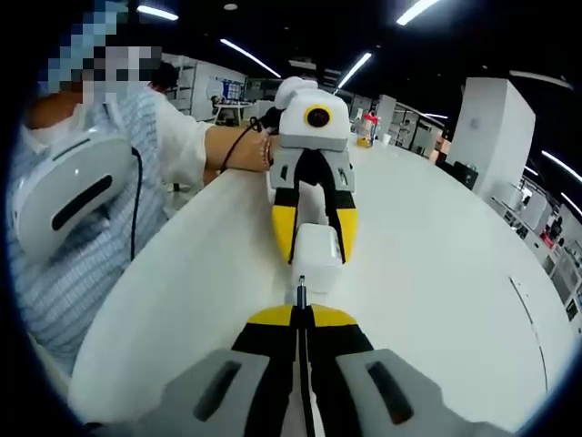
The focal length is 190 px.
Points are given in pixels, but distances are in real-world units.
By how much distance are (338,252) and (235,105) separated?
636.4 centimetres

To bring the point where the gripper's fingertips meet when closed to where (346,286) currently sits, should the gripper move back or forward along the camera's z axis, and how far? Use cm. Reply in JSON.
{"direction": "forward", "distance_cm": 3.8}

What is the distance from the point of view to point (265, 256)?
0.179 m

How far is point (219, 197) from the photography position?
25.4cm

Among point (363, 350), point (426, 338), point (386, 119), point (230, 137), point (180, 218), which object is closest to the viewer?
point (363, 350)

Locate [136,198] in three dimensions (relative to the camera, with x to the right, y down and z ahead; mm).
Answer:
(-190, -28, 160)

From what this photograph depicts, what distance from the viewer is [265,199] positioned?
0.877 feet

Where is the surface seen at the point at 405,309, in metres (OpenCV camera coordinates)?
(0.097, 0.081, 0.149)

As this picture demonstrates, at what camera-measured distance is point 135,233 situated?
15.7cm

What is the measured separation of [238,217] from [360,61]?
5.659m

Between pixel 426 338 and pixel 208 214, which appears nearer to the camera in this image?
pixel 426 338

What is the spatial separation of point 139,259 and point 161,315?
7.0 centimetres

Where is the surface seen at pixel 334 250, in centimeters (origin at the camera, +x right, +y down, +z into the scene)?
(2.5, 2.2, 14.4)

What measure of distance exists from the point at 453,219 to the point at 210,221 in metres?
0.504

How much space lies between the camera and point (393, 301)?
0.510ft

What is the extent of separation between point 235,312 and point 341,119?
20.5 cm

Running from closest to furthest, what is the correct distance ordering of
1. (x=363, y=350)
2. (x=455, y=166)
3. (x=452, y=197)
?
(x=363, y=350) < (x=452, y=197) < (x=455, y=166)

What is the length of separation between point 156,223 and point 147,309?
0.146 metres

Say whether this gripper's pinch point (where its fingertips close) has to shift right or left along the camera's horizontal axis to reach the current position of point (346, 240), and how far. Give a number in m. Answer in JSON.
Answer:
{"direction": "right", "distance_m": 0.027}

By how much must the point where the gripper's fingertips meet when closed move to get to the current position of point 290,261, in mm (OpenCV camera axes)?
(-20, -22, 31)

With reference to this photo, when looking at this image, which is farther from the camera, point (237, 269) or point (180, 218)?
point (180, 218)

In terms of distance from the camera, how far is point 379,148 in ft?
3.341

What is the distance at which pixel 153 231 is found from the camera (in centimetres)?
19.4

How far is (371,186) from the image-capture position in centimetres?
40.6

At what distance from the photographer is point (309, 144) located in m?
0.204

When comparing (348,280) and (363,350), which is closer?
(363,350)

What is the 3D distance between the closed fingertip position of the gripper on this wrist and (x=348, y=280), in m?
0.054
